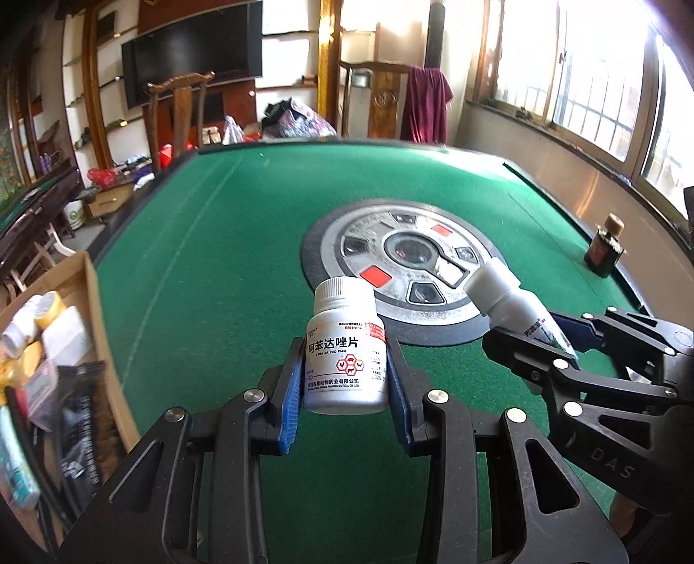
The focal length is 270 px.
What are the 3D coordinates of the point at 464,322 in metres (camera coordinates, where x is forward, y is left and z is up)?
(0.210, -0.103, -0.032)

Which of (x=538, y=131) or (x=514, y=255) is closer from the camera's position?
(x=514, y=255)

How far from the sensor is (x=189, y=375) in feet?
0.54

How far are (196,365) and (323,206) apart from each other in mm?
245

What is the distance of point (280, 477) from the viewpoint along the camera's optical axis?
4.84 inches

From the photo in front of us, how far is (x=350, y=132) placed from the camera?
193.3cm

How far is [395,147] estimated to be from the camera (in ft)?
1.84

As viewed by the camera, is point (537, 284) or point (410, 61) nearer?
point (537, 284)

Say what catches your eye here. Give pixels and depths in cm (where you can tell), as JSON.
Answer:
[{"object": "green felt table", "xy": [217, 269], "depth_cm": 24.4}, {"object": "small dark bottle", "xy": [604, 252]}, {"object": "round grey control panel", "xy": [412, 265], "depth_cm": 26.0}, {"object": "white pill bottle", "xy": [346, 352], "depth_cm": 9.5}]

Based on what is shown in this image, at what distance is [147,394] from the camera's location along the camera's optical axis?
0.15m

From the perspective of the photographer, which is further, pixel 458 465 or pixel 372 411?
pixel 372 411

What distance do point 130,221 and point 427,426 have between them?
0.45 metres

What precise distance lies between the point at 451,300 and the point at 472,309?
0.86 inches

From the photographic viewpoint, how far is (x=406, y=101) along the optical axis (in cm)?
100.9

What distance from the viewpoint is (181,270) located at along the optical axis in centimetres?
24.0

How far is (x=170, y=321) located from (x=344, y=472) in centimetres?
18.3

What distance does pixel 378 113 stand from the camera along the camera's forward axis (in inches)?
41.91

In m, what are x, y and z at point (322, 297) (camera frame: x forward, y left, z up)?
(0.115, 0.009, -0.006)
